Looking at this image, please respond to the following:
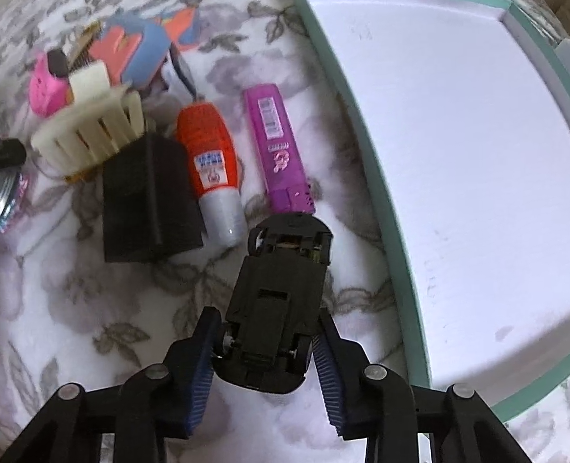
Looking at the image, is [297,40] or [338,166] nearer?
[338,166]

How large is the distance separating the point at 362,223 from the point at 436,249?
1.62 inches

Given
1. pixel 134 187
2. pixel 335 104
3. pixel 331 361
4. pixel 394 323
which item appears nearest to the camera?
pixel 331 361

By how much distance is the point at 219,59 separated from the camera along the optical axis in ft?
0.56

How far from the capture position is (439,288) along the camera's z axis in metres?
0.13

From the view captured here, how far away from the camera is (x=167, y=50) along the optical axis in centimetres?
13.2

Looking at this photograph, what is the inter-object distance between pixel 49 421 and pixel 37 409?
13.5cm

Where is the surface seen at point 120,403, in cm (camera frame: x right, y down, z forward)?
(-4.0, 4.3, 5.8)

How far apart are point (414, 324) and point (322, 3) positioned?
0.744ft

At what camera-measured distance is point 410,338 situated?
0.12m

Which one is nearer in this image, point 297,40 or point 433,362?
point 433,362

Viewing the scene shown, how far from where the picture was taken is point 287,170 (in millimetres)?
141

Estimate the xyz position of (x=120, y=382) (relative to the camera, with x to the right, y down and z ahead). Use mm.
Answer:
(-84, 79, 125)

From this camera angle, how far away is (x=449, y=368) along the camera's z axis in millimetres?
124

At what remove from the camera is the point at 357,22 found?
179 millimetres

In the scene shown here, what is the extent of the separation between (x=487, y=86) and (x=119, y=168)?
24.2cm

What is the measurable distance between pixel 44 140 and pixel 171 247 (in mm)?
81

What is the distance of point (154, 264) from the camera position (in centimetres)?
14.0

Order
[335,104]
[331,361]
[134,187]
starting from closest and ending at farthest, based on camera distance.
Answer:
[331,361] → [134,187] → [335,104]

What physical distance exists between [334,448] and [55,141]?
19.4 centimetres

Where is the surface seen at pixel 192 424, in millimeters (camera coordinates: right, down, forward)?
(-23, 50, 64)

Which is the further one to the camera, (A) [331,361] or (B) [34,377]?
(B) [34,377]

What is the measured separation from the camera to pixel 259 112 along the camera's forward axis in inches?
5.88
